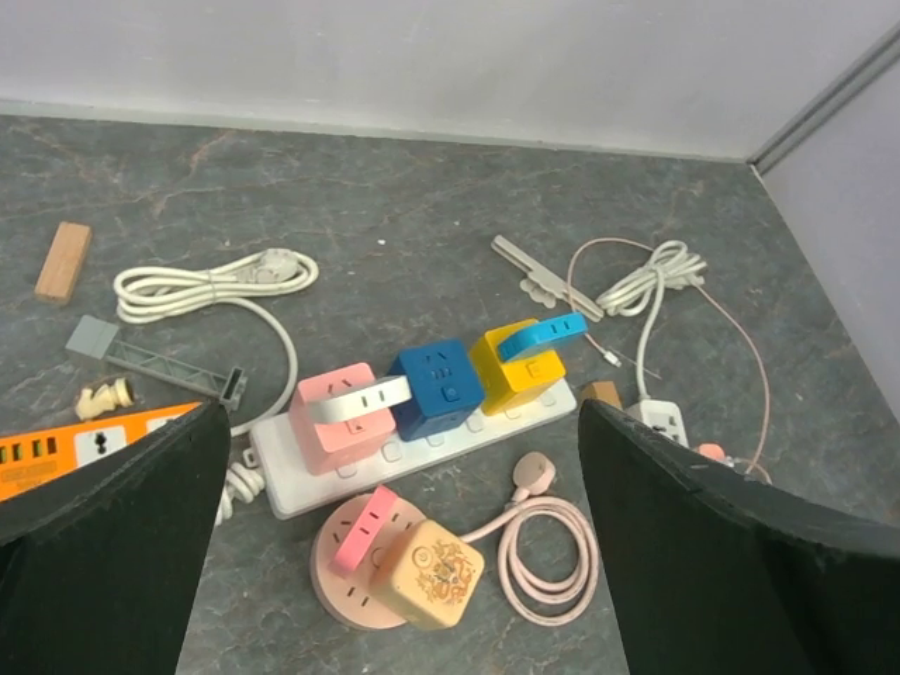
Q1. Does the left side of the frame lie nearer to the orange power strip at pixel (35, 457) than the right side does?
A1. yes

Q2. Which sits closer to the frame's left border: the orange power strip at pixel (35, 457) or the long white strip at pixel (279, 485)?
A2. the orange power strip

Q3. Sweeping sideways from the photo's centre, which direction gets you to the edge without ever passing the long white strip at pixel (279, 485), left or right?
A3. right

